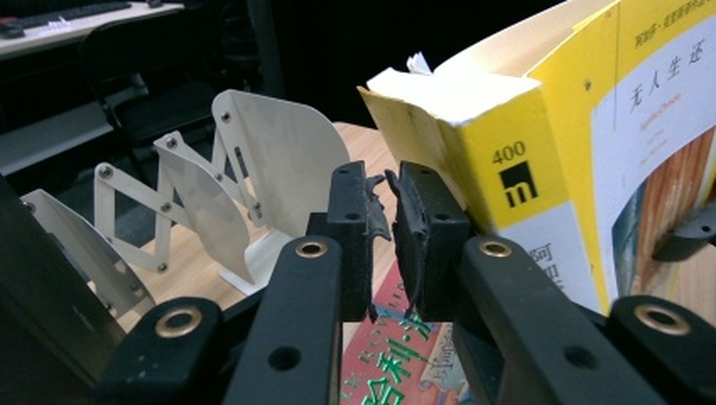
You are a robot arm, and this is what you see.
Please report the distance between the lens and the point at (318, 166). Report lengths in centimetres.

Around 31.5 centimeters

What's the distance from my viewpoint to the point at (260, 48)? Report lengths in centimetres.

Around 137.0 centimeters

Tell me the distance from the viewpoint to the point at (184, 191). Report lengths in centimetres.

Around 31.9 centimeters

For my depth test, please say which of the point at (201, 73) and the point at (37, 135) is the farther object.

The point at (201, 73)

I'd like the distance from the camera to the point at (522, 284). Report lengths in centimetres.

Around 6.4 centimeters

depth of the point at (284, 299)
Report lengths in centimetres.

Around 6.0 centimeters

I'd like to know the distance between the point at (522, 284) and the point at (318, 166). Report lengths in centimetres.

Around 26.3 centimeters

